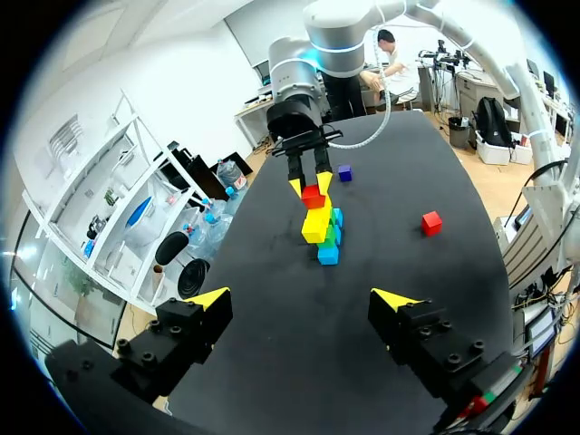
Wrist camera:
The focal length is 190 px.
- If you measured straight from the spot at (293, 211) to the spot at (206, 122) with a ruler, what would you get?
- ~244.0 centimeters
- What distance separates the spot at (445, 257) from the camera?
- ~25.7 centimeters
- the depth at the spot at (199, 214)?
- ~151.3 centimeters
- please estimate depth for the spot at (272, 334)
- ~29.7 centimeters
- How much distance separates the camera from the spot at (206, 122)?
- ~212.1 centimeters
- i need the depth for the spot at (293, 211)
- ~48.9 centimeters
